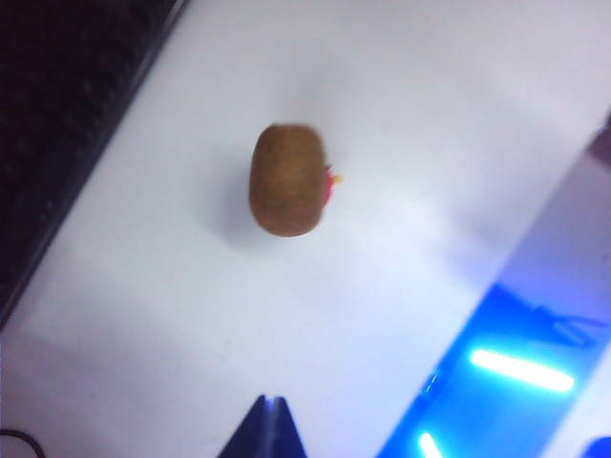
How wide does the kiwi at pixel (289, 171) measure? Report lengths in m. The estimated width of the kiwi at pixel (289, 171) is 0.045 metres.
